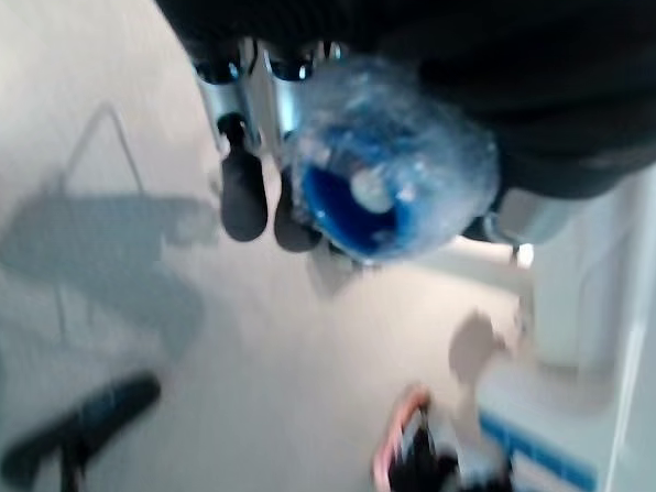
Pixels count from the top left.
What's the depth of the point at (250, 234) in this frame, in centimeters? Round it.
13 cm

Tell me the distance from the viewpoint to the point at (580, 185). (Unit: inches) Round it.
3 in

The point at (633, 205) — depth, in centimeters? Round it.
20 cm

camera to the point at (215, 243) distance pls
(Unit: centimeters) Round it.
57 cm

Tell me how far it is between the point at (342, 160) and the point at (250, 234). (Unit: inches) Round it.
2 in

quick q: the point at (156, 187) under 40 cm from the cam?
no

